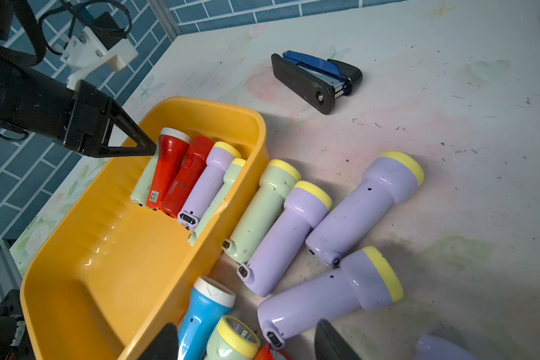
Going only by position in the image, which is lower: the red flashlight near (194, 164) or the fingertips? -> The fingertips.
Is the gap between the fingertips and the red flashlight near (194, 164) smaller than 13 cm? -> No.
